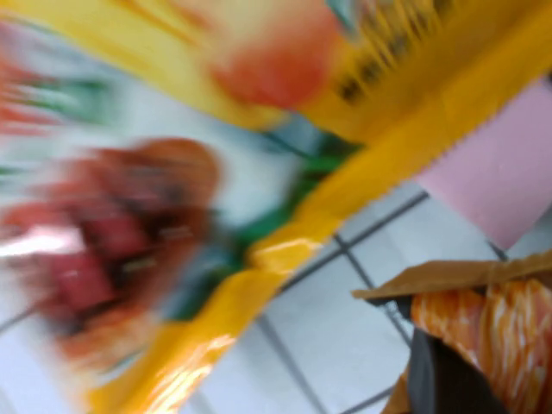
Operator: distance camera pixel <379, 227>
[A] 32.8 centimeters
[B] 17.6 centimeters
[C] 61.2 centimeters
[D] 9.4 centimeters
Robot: [B] 17.6 centimeters
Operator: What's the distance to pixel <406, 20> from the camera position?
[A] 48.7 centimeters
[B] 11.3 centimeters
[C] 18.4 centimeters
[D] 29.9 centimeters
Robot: [B] 11.3 centimeters
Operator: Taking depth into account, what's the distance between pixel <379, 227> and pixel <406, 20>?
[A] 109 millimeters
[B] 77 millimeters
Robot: [B] 77 millimeters
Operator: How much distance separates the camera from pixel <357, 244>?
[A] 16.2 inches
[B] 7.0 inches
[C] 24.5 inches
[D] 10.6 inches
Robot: [B] 7.0 inches
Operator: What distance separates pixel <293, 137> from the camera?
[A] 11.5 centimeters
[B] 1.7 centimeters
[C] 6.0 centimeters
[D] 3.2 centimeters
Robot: [A] 11.5 centimeters
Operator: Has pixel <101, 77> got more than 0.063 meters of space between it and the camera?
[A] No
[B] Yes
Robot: [B] Yes
